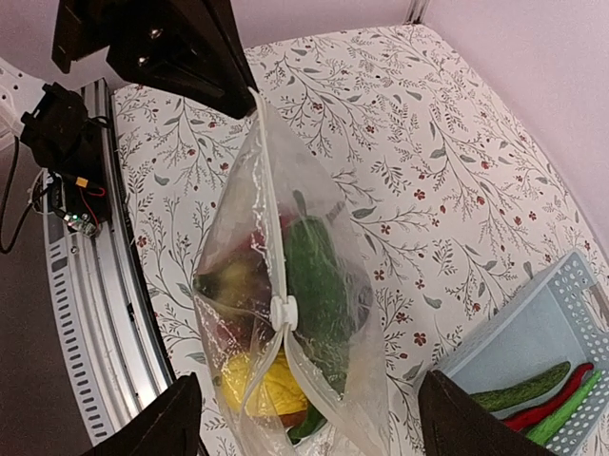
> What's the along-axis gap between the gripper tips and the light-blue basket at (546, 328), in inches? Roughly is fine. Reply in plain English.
Looking down the gripper's axis, the fingertips are behind the light-blue basket at (546, 328) by 8 in.
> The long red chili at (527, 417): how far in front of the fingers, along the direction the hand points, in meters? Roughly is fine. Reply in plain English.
The fingertips would come level with the long red chili at (527, 417) after a forward move of 0.10 m.
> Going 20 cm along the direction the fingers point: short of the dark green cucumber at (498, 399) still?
no
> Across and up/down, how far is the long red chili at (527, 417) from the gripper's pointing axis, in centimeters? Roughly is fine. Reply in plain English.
To line the gripper up with the long red chili at (527, 417) in its own frame, it should move 28 cm to the right and 26 cm down.
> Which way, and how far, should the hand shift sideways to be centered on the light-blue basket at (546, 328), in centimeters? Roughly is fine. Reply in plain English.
Measured left/right from the fingertips, the light-blue basket at (546, 328) sits 35 cm to the right.
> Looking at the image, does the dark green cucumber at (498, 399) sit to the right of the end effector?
yes
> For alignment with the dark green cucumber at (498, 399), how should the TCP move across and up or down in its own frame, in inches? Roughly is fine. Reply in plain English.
The sideways and vertical offset from the gripper's axis to the dark green cucumber at (498, 399) is 9 in to the right and 9 in down.
